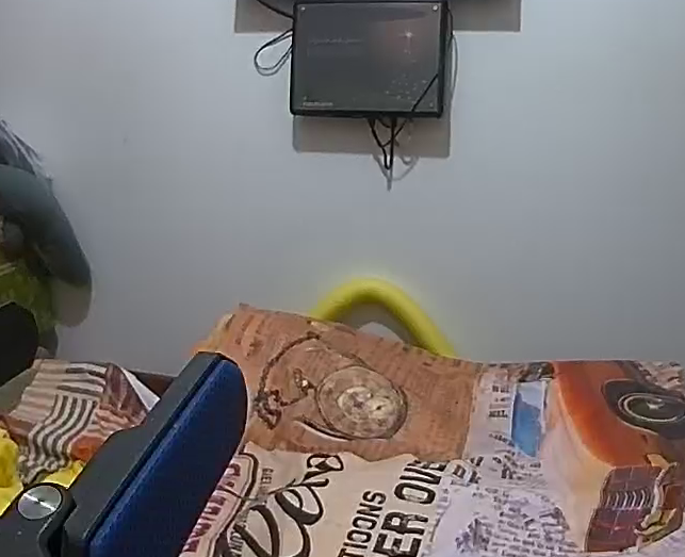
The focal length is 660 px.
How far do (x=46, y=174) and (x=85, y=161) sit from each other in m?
0.162

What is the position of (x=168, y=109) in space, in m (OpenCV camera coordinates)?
(-0.512, -0.457, 1.799)

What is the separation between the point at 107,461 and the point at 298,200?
169.2 centimetres

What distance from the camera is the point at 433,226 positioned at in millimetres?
1705

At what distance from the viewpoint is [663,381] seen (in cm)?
94.4

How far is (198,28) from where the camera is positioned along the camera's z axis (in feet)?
5.665

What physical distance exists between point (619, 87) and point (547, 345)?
716mm

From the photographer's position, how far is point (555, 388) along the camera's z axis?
39.26 inches

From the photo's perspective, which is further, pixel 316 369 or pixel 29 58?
pixel 29 58

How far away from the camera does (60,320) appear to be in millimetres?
2055

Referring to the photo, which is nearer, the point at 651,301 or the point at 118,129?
the point at 651,301

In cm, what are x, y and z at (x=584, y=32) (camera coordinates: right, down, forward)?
(59.6, -62.0, 149.3)

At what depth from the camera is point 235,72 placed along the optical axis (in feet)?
5.680

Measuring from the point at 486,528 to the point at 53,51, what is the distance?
1874 millimetres

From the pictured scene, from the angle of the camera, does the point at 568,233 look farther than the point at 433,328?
No

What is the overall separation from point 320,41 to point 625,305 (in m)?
1.060

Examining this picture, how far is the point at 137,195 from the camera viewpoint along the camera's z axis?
1.880 m

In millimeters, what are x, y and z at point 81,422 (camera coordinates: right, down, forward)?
(-523, 289, 1207)

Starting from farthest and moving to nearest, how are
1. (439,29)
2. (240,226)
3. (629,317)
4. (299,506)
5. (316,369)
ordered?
(240,226)
(629,317)
(439,29)
(316,369)
(299,506)

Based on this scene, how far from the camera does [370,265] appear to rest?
176.9 centimetres

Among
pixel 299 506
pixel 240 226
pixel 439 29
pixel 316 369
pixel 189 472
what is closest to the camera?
pixel 189 472

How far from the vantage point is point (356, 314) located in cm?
178.2

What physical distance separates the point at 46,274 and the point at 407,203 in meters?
1.158
